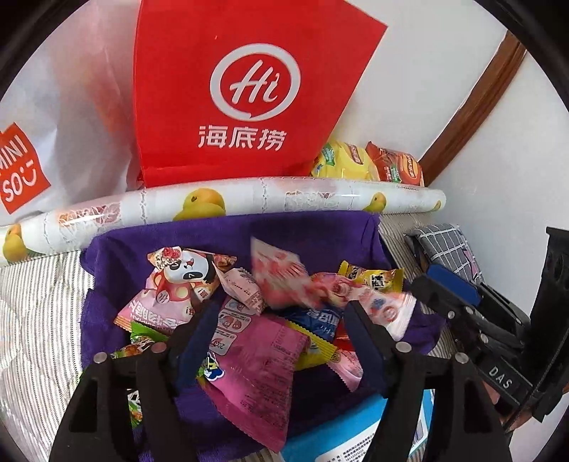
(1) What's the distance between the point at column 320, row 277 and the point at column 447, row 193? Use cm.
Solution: 57.8cm
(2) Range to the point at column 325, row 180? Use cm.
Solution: 26.1cm
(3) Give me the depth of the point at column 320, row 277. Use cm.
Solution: 21.6cm
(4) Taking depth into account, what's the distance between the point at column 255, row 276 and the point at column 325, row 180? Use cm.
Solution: 15.2cm
